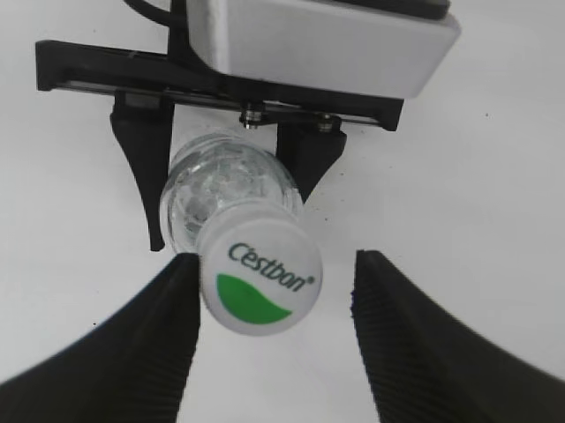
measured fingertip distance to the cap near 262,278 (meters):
0.025
